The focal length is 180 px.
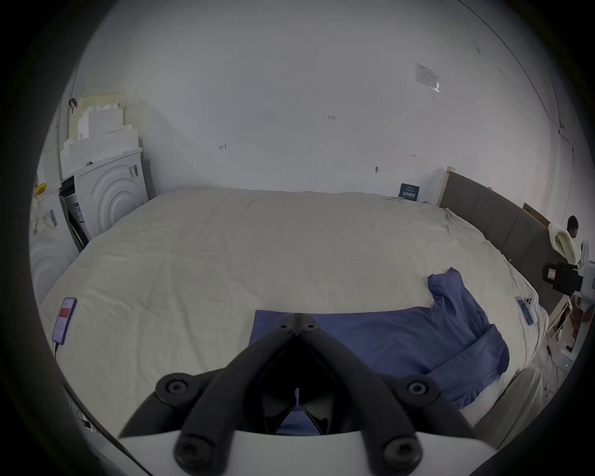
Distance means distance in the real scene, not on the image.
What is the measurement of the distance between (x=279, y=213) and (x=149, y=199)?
116.3 centimetres

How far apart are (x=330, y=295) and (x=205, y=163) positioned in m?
1.072

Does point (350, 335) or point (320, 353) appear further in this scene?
point (350, 335)

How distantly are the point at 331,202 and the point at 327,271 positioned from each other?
1.711ft

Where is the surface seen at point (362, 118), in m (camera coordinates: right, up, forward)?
(0.380, 0.713, 0.837)

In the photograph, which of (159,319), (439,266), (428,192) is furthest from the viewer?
(428,192)

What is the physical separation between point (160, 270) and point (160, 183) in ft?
3.358

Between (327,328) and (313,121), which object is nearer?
(327,328)

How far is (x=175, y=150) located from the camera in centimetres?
89.0

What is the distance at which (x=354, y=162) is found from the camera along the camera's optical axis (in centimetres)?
98.7

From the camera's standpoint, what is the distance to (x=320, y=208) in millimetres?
796

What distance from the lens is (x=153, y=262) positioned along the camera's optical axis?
0.390m

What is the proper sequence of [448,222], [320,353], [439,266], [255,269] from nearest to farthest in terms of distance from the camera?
[320,353] < [255,269] < [439,266] < [448,222]

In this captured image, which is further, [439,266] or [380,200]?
[380,200]

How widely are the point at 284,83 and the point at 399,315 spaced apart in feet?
3.767

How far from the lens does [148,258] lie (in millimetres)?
399

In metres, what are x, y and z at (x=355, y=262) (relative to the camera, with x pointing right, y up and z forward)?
(0.161, -0.067, 0.472)

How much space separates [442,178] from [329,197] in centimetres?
94.3

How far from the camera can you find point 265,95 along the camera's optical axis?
76.1 cm

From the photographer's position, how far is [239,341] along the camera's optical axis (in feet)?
0.874

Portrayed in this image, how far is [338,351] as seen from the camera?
66 mm

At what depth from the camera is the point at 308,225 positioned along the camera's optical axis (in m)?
0.637

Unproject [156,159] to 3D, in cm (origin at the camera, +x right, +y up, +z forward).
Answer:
(-99.9, 56.0, 90.0)
